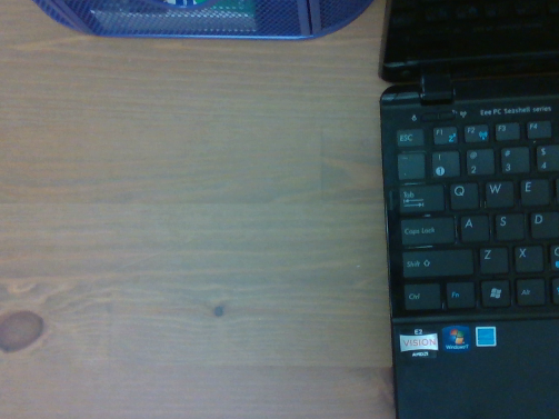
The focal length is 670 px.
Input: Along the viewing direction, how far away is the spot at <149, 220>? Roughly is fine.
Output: about 376 millimeters
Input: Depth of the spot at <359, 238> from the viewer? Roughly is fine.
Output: about 364 millimeters
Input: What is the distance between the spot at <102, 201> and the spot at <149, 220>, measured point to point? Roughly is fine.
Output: about 28 millimeters
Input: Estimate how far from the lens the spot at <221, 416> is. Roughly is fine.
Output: about 364 millimeters
